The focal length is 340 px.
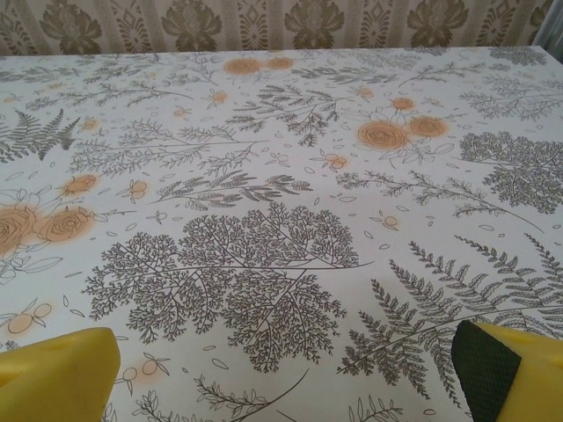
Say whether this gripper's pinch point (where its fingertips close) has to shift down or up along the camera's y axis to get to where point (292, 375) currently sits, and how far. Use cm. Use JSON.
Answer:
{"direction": "down", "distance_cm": 4.1}

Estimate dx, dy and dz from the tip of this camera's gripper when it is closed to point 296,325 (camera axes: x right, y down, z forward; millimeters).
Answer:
(5, 23, 81)

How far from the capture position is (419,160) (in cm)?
26.0

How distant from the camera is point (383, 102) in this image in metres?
0.316

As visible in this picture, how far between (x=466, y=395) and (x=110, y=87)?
15.10 inches

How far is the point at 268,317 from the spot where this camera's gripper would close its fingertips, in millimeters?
87

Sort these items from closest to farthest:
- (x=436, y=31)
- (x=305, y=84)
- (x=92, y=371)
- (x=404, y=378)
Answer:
(x=92, y=371), (x=404, y=378), (x=305, y=84), (x=436, y=31)

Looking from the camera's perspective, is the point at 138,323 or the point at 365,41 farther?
the point at 365,41

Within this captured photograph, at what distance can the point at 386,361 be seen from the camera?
0.161m

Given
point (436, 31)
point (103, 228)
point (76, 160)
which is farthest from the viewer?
point (436, 31)

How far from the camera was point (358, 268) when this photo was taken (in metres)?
0.197

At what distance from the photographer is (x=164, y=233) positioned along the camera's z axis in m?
0.217

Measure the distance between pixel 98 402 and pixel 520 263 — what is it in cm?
21.5

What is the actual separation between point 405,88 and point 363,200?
165 mm

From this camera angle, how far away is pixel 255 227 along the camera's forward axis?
0.219 metres

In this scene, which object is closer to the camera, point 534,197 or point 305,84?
point 534,197

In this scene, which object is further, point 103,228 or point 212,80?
point 212,80

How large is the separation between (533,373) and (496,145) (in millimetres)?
251

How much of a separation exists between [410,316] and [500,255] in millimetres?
73

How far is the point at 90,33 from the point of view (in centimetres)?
39.8

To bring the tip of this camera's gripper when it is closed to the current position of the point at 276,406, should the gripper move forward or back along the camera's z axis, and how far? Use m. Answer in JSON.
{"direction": "forward", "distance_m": 0.056}

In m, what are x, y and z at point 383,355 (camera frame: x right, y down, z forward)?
(0.048, 0.069, 0.163)

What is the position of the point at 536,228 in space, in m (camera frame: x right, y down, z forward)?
(0.158, 0.011, 0.213)

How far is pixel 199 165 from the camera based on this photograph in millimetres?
260

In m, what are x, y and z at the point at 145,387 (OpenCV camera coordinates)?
(-0.063, 0.081, 0.156)

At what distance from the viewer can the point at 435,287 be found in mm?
188

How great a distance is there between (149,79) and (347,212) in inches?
10.30
